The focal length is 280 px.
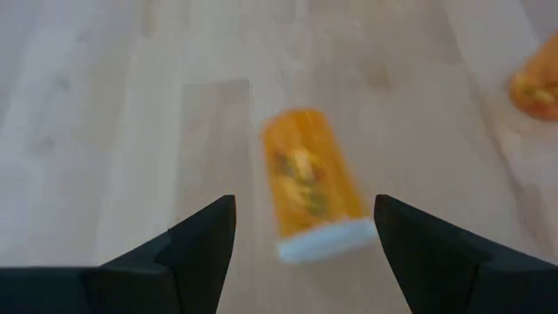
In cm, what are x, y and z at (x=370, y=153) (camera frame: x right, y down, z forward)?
(5.2, -0.3, 16.4)

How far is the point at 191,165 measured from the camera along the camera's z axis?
17.6 centimetres

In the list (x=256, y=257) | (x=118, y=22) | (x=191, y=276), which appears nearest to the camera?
(x=191, y=276)

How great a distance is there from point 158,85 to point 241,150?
0.085 metres

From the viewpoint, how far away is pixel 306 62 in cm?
19.3

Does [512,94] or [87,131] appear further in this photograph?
[87,131]

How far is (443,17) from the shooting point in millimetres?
192

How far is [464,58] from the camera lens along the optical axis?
0.179 metres

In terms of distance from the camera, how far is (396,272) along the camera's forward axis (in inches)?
3.61

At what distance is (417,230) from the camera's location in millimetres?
79

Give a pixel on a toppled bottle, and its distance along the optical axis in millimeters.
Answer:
[309,182], 131 millimeters

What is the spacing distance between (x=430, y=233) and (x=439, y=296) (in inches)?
0.62

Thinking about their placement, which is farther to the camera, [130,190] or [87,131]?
[87,131]

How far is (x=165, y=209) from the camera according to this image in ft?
0.549

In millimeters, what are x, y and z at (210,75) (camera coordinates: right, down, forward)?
(-50, -60, 199)

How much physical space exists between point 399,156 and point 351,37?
9.2 cm

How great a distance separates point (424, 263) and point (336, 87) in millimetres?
130

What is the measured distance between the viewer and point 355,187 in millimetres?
158
